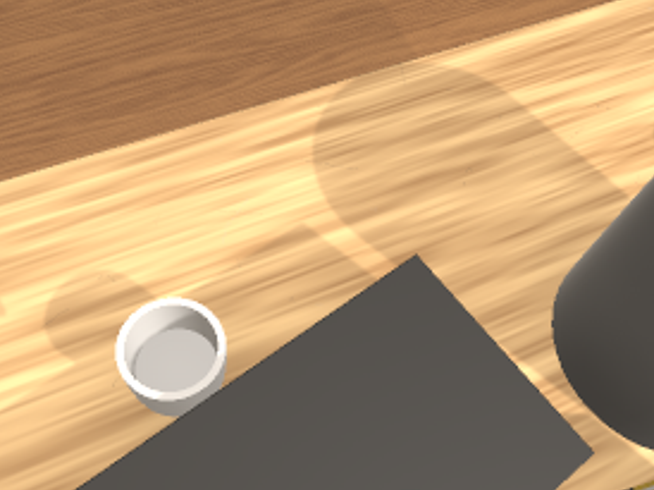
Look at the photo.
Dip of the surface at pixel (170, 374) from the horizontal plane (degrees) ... 0
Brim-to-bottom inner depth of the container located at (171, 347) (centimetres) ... 2
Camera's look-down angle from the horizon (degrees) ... 61
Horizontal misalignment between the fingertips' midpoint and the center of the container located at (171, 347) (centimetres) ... 7
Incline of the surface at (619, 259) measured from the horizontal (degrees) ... 89
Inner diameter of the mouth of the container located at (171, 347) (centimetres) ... 3
